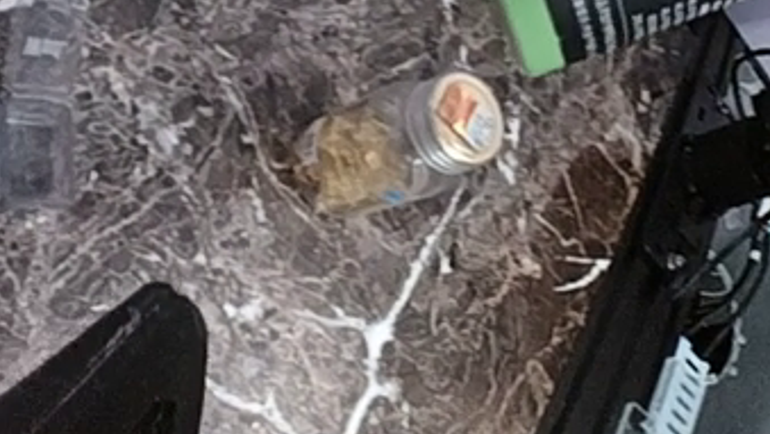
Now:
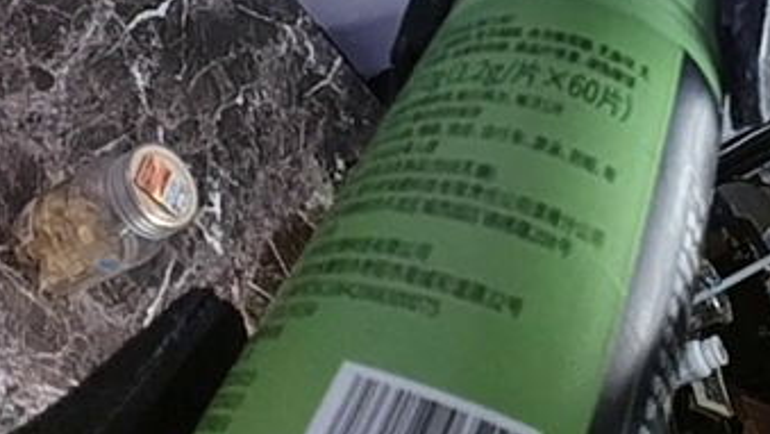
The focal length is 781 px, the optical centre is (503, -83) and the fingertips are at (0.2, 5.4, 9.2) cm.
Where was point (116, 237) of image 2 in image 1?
[406, 164]
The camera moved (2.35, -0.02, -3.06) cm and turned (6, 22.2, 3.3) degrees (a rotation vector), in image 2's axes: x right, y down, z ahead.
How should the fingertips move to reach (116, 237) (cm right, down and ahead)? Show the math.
Same point in image 1: (406, 164)
Lens distortion: too large to triangulate
Depth ≈ 28.1 cm
Right of the camera ≈ -16.2 cm
Down from the camera ≈ 13.4 cm
From the fingertips = (right, down, depth) - fingertips = (-16.2, 13.4, 28.1) - (0.2, 5.4, 9.2) = (-16.4, 8.0, 18.9) cm
Would the fingertips close on that exact spot? no
